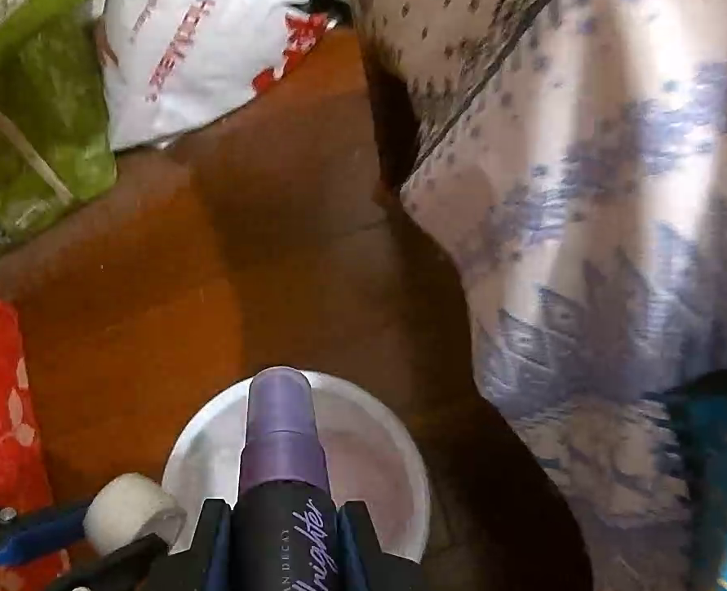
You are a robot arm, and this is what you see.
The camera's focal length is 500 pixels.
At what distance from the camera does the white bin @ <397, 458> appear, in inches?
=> 12.2
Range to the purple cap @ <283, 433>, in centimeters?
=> 12.2
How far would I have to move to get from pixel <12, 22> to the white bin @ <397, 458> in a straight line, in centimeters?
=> 47.2
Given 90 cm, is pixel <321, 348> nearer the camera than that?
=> Yes.
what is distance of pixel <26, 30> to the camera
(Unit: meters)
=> 0.328
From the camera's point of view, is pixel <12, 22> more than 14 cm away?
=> Yes.
